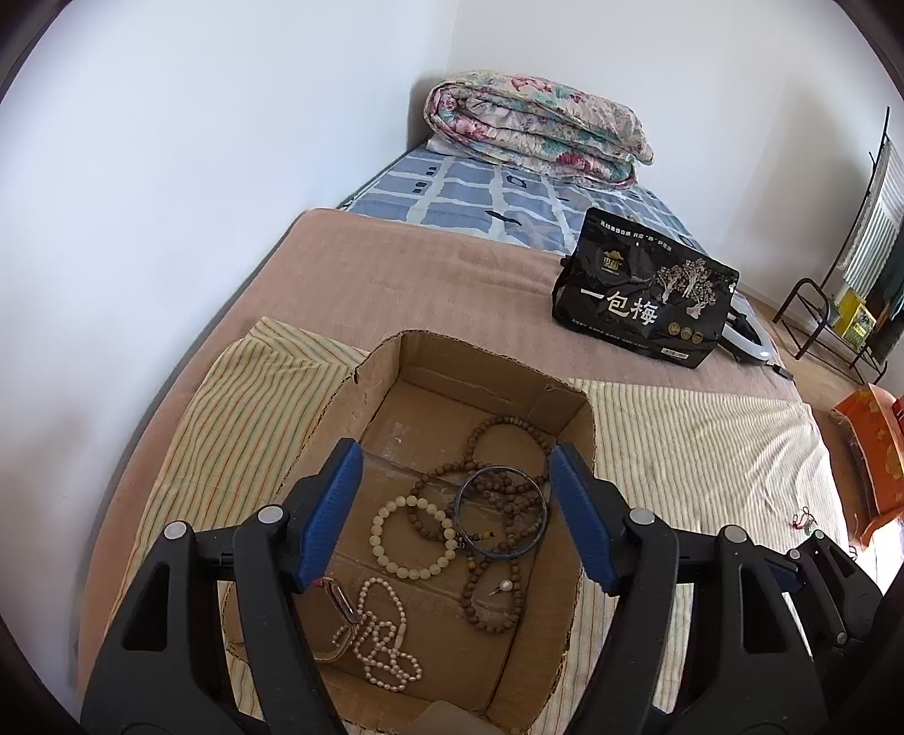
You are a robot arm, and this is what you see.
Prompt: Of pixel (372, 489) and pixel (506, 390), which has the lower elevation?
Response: pixel (372, 489)

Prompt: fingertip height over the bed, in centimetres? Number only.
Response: 12.9

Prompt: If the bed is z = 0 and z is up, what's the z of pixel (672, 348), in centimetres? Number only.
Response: 2.5

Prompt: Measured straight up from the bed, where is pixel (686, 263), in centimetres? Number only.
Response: 12.8

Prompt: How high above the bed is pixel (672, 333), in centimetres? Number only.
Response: 4.3

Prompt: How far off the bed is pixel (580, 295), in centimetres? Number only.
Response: 4.8

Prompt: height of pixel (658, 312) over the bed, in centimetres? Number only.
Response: 5.7

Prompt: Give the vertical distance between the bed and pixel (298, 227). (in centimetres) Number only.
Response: 1.8

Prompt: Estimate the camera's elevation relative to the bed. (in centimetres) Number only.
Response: 24.4

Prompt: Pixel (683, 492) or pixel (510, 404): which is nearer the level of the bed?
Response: pixel (683, 492)

